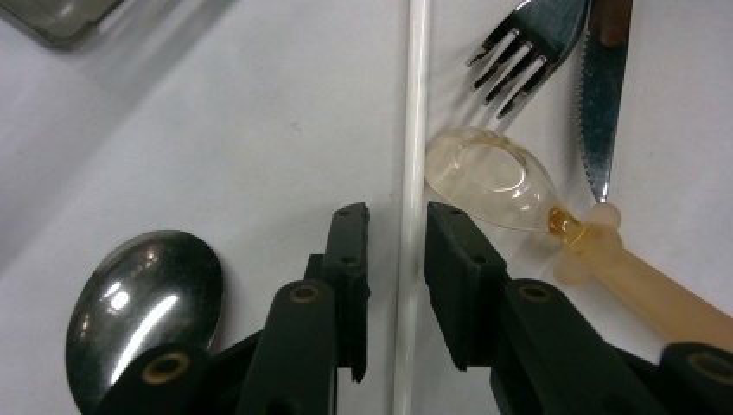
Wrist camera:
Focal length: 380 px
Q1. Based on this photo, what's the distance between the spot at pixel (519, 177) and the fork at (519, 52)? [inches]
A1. I get 1.7 in.

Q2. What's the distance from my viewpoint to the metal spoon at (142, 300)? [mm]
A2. Estimated at 100 mm.

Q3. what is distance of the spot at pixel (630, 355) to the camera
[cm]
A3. Around 6.1 cm.

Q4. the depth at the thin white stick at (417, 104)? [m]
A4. I'd say 0.120 m.

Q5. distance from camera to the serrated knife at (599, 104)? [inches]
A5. Roughly 4.6 in.

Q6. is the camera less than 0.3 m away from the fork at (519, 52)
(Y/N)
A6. Y

